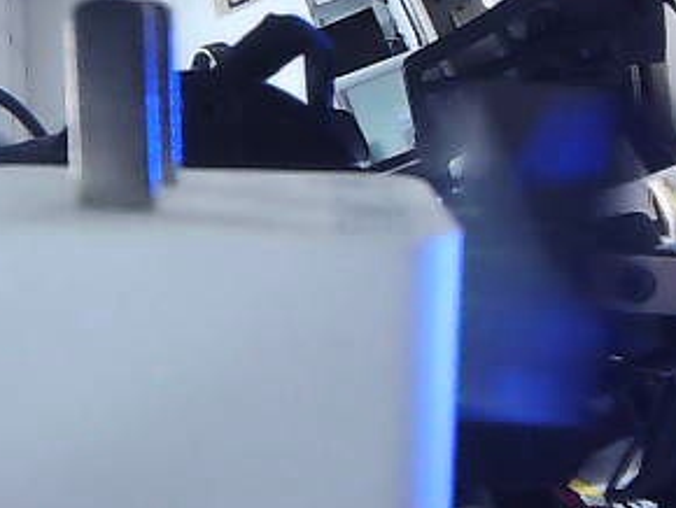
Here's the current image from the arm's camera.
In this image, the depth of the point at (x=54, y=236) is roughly 0.078 meters.
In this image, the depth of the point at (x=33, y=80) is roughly 5.321 meters.
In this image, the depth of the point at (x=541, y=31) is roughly 2.822 meters.
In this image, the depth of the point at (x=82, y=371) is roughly 0.080 meters.
